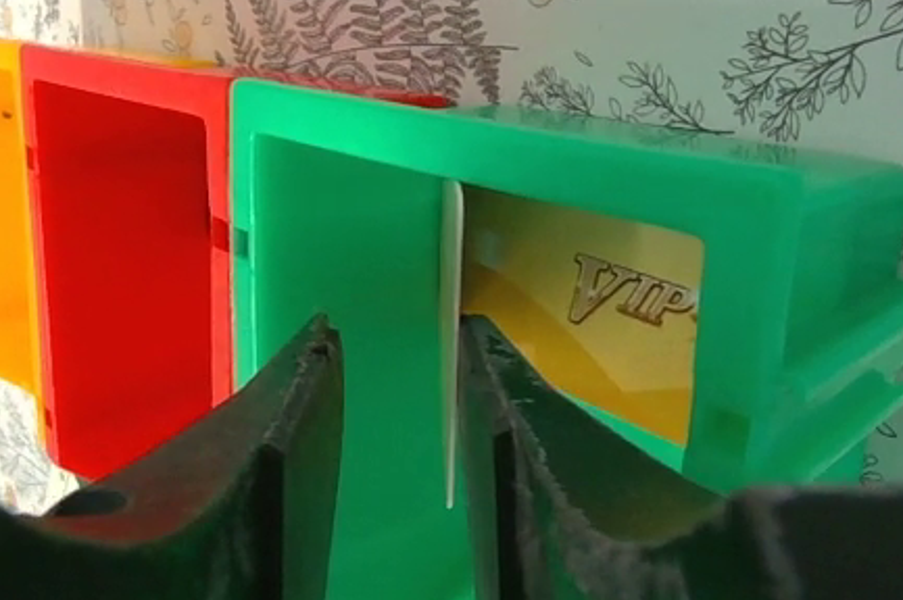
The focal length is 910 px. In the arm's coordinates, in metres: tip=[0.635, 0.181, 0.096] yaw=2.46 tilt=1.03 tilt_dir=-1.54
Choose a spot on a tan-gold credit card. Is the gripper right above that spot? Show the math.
Tan-gold credit card: at (582, 280)
Going straight down, the gripper lands at: (596, 274)
Offset right in the picture: about -0.003 m
Offset up in the picture: about -0.001 m
Picture right, in the arm's axes = (cos(yaw), sin(yaw)) = (cos(2.46), sin(2.46)) = (-0.777, 0.630)
Picture up, in the arm's axes = (-sin(yaw), cos(yaw)) = (-0.630, -0.777)
Move = offset right * picture right + offset up * picture up = -0.003 * (-0.777, 0.630) + (-0.001) * (-0.630, -0.777) = (0.003, -0.001) m
New position = tip + move = (0.635, 0.181) + (0.003, -0.001) = (0.638, 0.180) m
Distance to move = sqrt(0.003^2 + (-0.001)^2) = 0.003 m
Lined up (within 0.02 m)? 0.003 < 0.02, so yes
